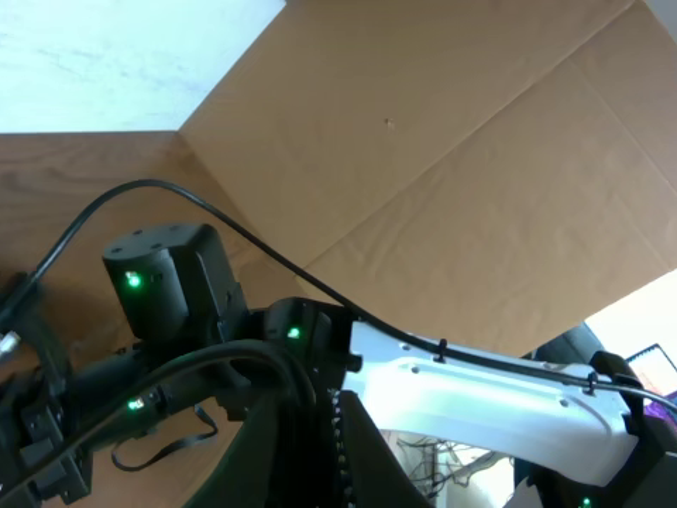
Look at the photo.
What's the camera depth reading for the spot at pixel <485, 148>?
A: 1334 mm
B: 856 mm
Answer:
B
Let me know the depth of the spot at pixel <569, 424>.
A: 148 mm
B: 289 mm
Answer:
B
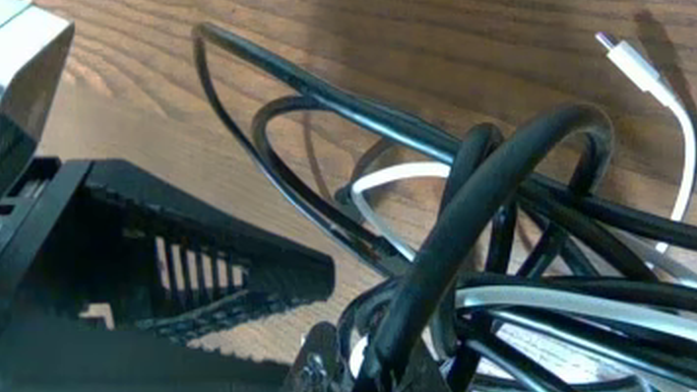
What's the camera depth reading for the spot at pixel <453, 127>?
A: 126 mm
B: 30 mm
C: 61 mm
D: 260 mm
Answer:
D
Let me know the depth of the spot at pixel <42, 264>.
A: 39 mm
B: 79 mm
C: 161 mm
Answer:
C
